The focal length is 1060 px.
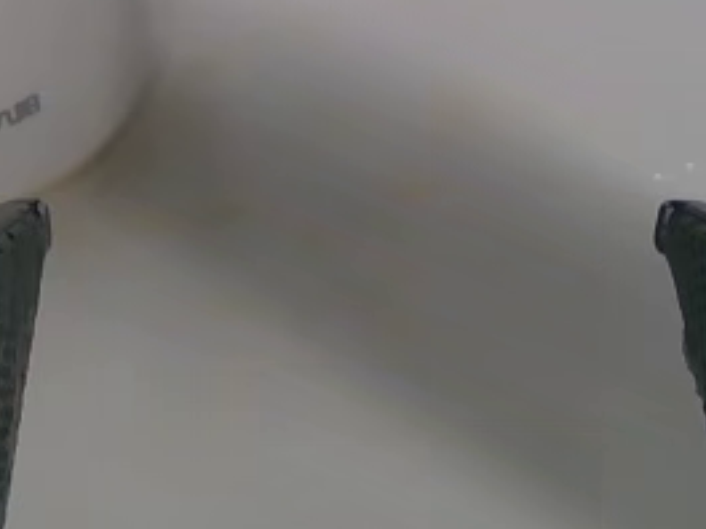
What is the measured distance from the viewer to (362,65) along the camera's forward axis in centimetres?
27.4

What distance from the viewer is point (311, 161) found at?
25.1cm

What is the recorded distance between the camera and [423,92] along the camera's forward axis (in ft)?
0.886

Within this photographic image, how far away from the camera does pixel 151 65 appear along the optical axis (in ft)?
0.869

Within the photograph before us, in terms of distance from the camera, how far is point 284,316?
219 millimetres

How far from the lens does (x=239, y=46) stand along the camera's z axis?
0.273 metres

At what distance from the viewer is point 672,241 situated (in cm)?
9.9

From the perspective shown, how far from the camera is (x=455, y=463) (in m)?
0.195

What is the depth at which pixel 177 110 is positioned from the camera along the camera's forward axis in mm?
256
